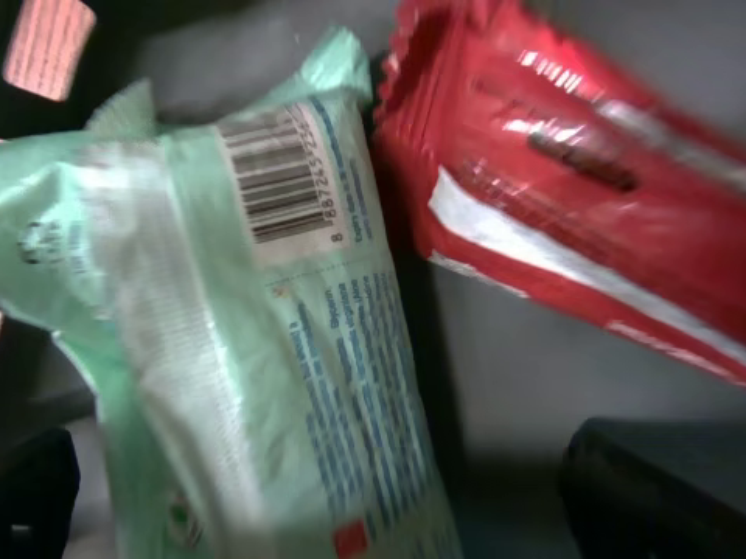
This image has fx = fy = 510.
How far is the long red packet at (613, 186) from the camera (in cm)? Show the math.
Physical size ≈ 3.5 cm
Edge pixels: (564, 310), (651, 93)
Size in pixels = √((651 - 564)² + (310 - 93)²) = 234 px
Distance = focal length · physical size / size in pixels = 510 · 3.5 / 234 = 7.6 cm
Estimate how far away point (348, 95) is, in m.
0.09
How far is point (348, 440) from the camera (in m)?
0.08
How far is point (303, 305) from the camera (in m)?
0.08
